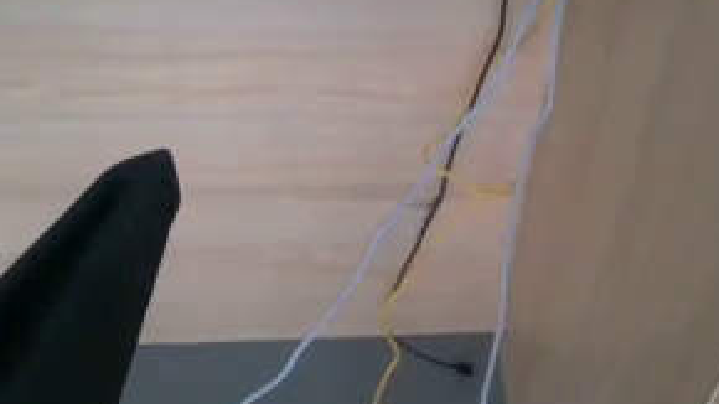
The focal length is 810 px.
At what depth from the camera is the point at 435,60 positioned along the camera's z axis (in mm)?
875

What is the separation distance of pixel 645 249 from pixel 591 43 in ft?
0.71

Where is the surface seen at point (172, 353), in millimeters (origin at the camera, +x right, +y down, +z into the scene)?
(-268, 222, 1210)

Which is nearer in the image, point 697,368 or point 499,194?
point 697,368

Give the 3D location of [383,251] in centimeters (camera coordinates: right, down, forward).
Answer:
(3.4, 6.9, 109.5)

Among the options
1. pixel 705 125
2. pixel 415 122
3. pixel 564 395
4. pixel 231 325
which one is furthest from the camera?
pixel 231 325

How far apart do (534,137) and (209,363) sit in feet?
1.90

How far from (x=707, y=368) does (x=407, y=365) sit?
2.296ft

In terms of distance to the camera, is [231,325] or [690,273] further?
[231,325]

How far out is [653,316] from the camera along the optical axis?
599mm

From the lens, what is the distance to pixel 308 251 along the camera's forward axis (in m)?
1.09

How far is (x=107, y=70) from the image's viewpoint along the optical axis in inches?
35.30

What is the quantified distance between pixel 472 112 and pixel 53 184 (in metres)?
0.51

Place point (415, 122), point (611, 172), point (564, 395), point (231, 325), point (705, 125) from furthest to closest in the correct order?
point (231, 325) > point (415, 122) > point (564, 395) > point (611, 172) > point (705, 125)

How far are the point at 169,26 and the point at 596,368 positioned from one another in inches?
21.31

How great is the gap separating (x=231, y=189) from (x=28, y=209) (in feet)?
0.83

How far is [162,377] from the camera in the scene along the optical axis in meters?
1.19

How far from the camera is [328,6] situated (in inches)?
32.84

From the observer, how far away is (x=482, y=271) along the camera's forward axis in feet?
3.67

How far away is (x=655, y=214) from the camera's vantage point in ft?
1.96

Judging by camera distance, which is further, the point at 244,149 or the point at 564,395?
the point at 244,149

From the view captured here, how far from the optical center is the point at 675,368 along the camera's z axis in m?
0.56

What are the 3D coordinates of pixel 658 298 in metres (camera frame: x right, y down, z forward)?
(0.224, 0.074, 0.593)
